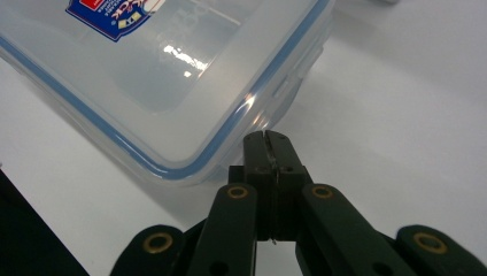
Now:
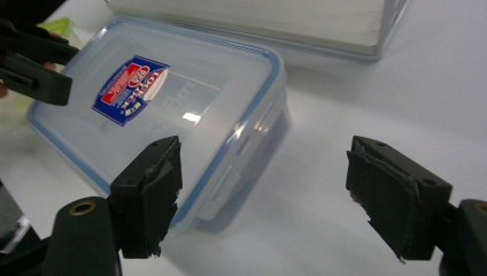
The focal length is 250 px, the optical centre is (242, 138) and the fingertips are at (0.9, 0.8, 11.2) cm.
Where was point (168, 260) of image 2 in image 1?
[159, 205]
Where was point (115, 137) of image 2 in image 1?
[103, 55]
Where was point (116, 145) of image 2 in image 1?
[106, 66]
